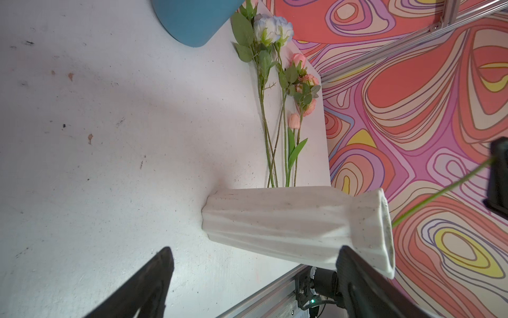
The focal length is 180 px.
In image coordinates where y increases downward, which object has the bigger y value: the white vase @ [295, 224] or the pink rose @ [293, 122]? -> the white vase
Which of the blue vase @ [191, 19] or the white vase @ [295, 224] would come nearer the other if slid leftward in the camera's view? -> the white vase
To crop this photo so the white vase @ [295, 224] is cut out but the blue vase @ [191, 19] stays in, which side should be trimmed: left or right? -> right
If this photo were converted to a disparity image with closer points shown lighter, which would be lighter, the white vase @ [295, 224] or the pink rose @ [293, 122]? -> the white vase
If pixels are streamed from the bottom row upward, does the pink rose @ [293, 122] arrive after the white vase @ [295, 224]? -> yes
